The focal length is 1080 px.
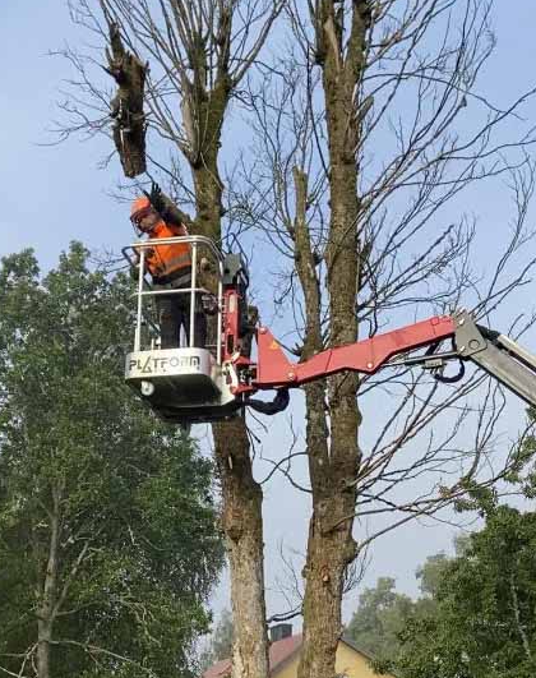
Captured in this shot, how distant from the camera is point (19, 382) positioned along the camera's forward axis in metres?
30.1

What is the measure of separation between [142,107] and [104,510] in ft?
70.7

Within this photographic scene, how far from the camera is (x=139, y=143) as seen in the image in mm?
9100

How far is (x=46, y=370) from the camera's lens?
29989 mm

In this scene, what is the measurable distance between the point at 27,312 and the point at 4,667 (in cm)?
996

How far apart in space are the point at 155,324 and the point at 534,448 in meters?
5.63

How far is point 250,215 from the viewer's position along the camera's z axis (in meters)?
9.90

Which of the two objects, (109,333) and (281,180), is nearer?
(281,180)

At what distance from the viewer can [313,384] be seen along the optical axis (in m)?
8.75

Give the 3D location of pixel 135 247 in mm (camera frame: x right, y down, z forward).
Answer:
(-946, -649, 7819)

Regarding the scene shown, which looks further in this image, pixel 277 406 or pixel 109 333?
pixel 109 333

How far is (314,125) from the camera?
1002 centimetres

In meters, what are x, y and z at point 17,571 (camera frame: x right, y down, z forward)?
(-6.83, 6.31, 28.83)

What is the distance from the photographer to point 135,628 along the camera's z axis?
28.3 metres

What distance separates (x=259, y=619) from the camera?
8170 mm

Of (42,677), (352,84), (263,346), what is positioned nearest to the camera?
(263,346)

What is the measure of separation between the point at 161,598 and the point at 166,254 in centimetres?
2099

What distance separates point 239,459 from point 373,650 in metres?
65.2

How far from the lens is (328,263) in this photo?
30.3 feet

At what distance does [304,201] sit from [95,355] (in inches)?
848

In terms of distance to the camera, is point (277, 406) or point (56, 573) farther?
point (56, 573)

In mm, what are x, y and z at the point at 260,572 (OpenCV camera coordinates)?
(-56, 1838, 8347)

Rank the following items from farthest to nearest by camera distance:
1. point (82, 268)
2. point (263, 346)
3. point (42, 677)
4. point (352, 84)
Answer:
point (82, 268) > point (42, 677) > point (352, 84) > point (263, 346)
